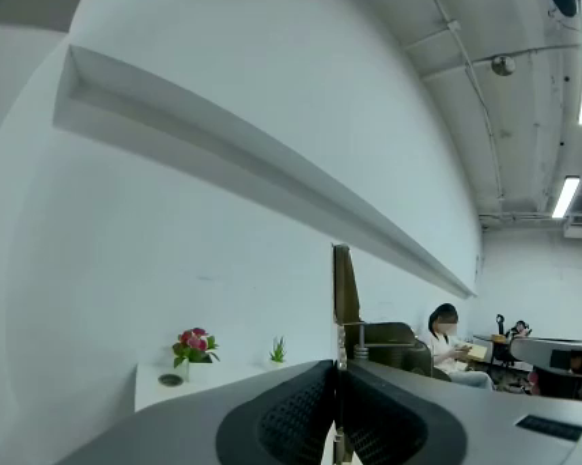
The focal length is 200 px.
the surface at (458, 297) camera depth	251.5 centimetres
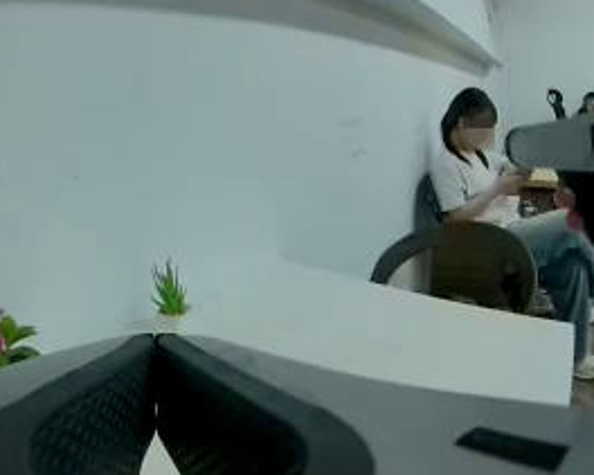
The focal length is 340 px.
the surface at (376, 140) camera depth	128.0 centimetres
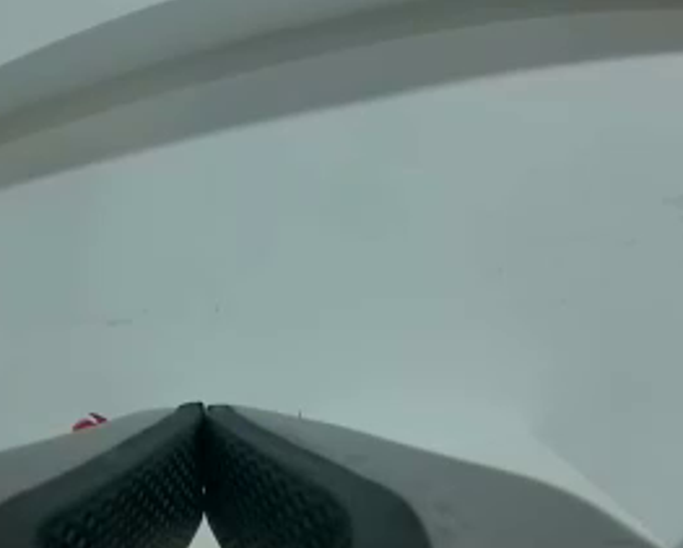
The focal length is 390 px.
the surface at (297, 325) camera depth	62.3 centimetres
